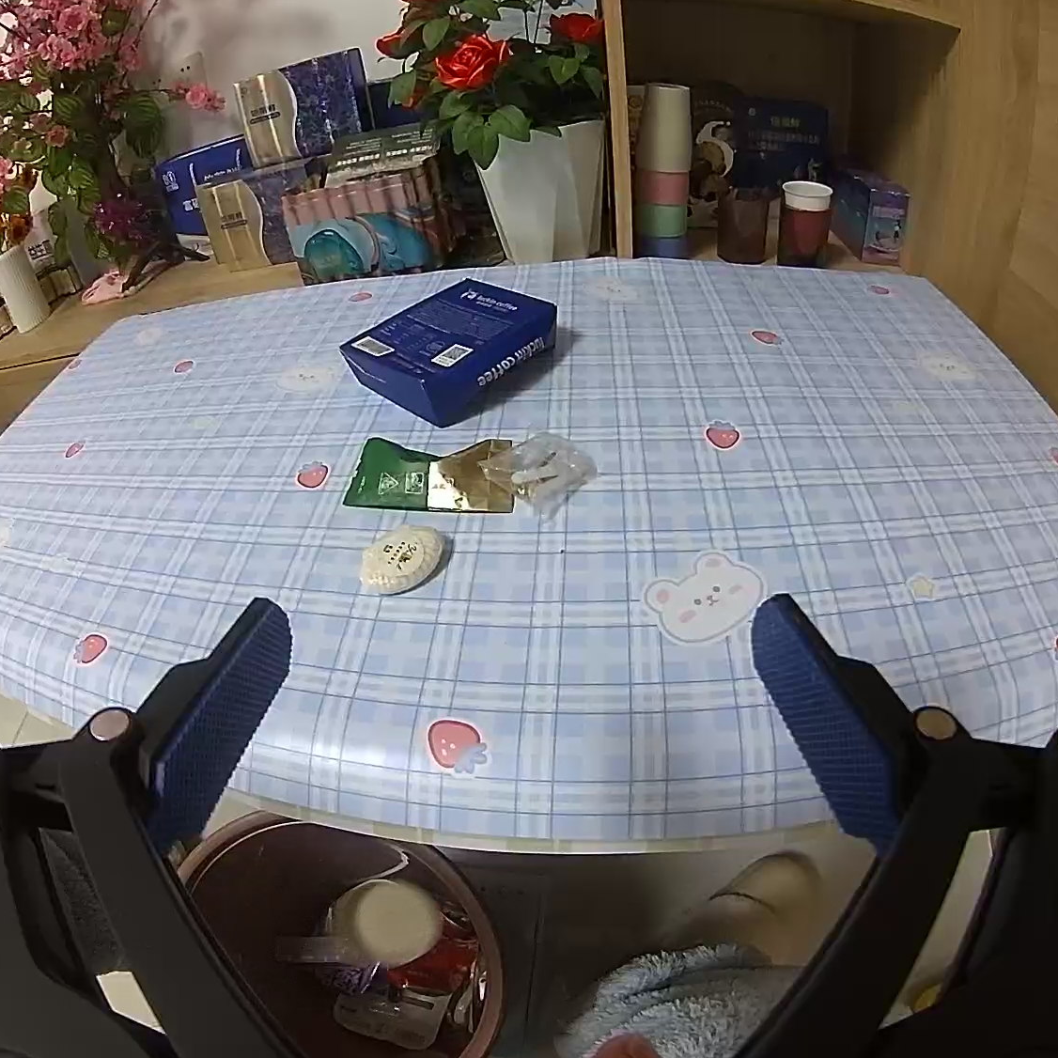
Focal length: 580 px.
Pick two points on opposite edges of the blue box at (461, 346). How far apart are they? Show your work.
Actual size: about 16.0 cm
Edges: (379, 394), (541, 300)
Apparent size = sqrt((541 - 379)^2 + (394 - 300)^2) = 187 px
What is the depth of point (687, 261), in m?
0.648
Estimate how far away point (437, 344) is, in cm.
46.1
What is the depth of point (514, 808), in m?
0.225
